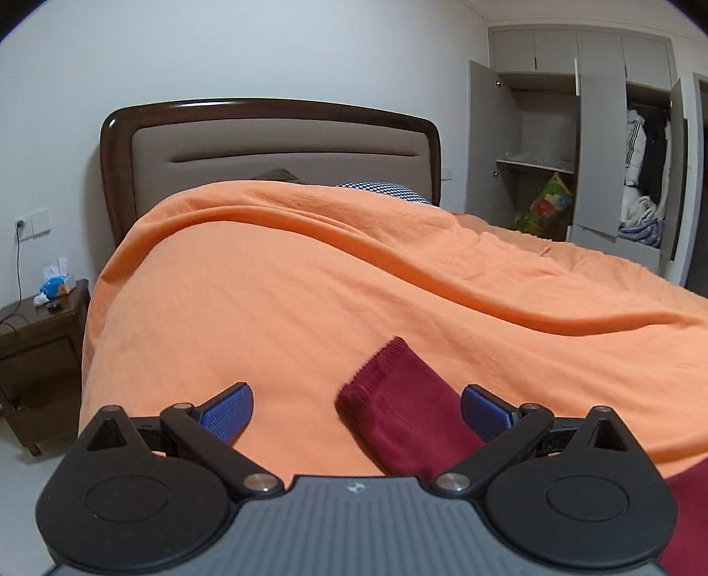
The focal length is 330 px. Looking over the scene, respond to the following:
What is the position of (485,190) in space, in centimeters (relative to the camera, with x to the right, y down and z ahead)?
(121.7, -105.6, 278.2)

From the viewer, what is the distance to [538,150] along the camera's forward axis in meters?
2.861

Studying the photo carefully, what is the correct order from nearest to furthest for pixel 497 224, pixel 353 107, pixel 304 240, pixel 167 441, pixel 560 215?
pixel 167 441 < pixel 304 240 < pixel 353 107 < pixel 560 215 < pixel 497 224

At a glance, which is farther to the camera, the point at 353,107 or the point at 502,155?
the point at 502,155

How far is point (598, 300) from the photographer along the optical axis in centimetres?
43.1

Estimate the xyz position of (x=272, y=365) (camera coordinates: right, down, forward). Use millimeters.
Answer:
(-52, 38, 198)

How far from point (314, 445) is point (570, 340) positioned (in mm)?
363

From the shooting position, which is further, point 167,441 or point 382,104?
point 382,104

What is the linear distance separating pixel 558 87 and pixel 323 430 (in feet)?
11.691

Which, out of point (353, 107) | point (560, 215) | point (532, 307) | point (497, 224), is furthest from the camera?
point (497, 224)

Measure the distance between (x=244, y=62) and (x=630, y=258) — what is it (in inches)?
118.52

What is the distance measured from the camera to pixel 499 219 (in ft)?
10.097

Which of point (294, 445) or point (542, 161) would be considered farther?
point (542, 161)

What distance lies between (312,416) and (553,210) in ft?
10.061

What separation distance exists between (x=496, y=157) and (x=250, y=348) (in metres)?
3.266

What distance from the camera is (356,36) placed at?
4.947 feet

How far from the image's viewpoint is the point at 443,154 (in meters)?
2.316

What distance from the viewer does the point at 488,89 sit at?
2382mm

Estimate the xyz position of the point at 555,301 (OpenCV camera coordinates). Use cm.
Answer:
(30.8, -0.4, 43.8)

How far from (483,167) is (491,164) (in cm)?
14.4

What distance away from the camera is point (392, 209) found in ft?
1.989

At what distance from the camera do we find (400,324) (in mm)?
282

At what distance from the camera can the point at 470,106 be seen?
2.315 meters
